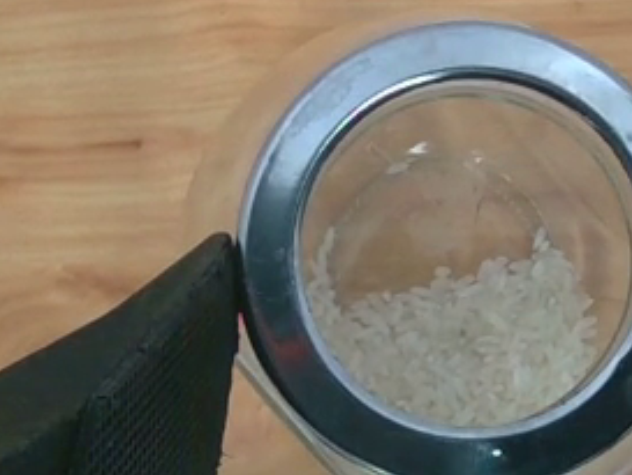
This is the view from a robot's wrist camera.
(1) If you stretched a string from the surface at (86, 17) straight to the surface at (468, 293), how long would it be?
A. 14.7 centimeters
B. 7.4 centimeters
Solution: A. 14.7 centimeters
(2) Along the viewing direction, how far away is the surface at (406, 202)?
A. 27.9 centimeters
B. 15.5 centimeters
Solution: B. 15.5 centimeters
(3) Does the surface at (172, 3) lie farther from the camera than the surface at (431, 230)?
A. Yes
B. No
Solution: A. Yes
(4) I want the one farther from the camera, the surface at (468, 293) or the surface at (86, 17).
A. the surface at (468, 293)
B. the surface at (86, 17)
Solution: B. the surface at (86, 17)
(5) distance from camera to the surface at (498, 290)?
A. 25.4 centimeters
B. 15.0 centimeters
Solution: B. 15.0 centimeters
(6) How far off is the surface at (158, 195) from whoever took this picture?
A. 13.9 centimeters
B. 25.3 centimeters
C. 7.7 centimeters
Solution: B. 25.3 centimeters
